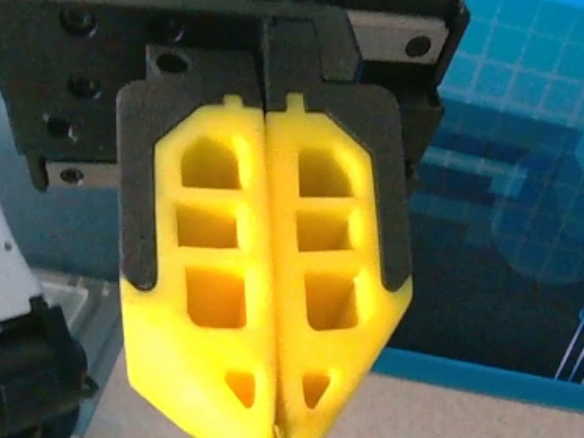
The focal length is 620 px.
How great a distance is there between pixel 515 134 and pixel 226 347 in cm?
62.0

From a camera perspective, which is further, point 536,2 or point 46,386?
point 536,2

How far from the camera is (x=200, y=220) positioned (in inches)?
4.16

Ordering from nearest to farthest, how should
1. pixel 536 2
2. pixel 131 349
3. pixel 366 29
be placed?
1. pixel 131 349
2. pixel 366 29
3. pixel 536 2

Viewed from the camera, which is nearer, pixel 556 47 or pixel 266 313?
pixel 266 313

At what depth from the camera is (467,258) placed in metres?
0.71

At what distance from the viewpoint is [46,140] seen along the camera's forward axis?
0.456 ft

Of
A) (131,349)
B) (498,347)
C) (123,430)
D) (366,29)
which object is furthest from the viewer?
(498,347)

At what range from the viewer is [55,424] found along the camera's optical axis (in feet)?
1.51

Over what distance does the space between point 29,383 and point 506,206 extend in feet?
1.72

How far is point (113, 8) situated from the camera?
4.59 inches

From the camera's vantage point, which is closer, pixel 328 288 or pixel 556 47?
pixel 328 288

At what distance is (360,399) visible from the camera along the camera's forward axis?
622 millimetres

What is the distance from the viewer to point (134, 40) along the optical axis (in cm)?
12.2

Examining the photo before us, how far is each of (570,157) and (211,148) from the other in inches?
25.12

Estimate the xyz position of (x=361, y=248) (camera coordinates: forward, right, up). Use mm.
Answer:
(109, 12, -5)

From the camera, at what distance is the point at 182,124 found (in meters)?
0.11

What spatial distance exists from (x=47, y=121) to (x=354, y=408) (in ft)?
1.74

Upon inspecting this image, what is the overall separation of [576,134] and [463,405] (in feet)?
1.02

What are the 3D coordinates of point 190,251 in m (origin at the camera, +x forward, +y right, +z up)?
(0.101, -0.017, -0.006)

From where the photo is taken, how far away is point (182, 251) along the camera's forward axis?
0.10 m

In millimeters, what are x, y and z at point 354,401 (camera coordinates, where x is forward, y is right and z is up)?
(617, 63, -186)

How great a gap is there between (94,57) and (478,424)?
0.61 meters
